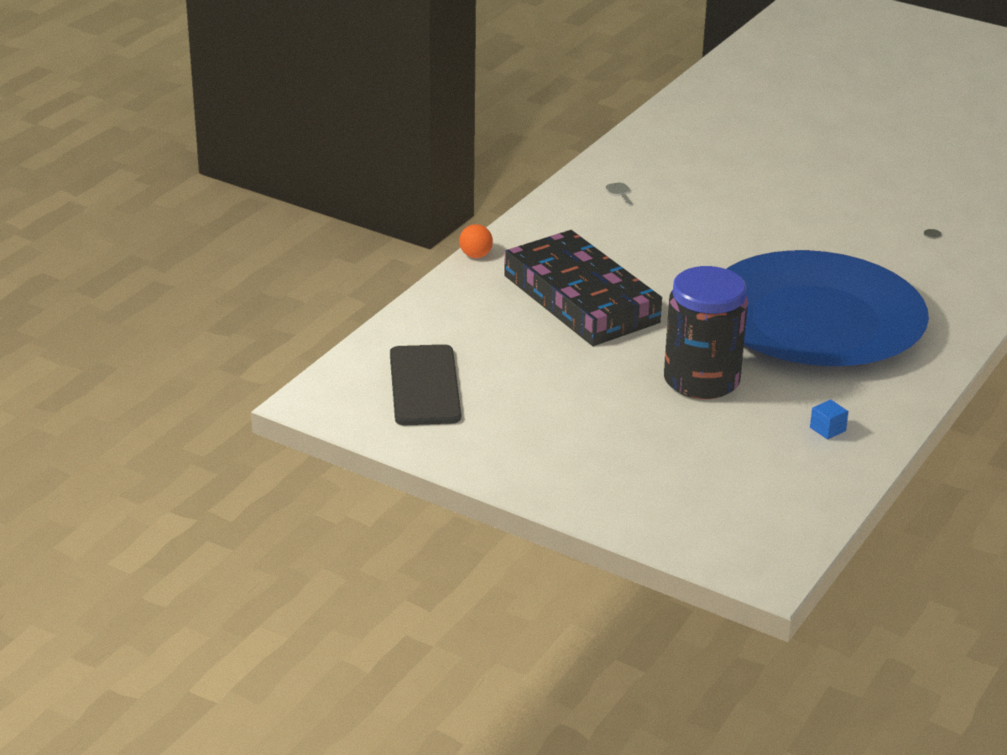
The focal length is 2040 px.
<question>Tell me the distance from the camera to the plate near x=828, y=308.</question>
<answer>2.32 m</answer>
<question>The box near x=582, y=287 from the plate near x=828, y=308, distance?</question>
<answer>0.28 m</answer>
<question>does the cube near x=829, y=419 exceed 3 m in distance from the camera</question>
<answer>No</answer>
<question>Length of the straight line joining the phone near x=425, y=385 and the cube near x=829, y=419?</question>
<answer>0.43 m</answer>
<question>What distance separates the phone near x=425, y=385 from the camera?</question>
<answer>2.17 m</answer>
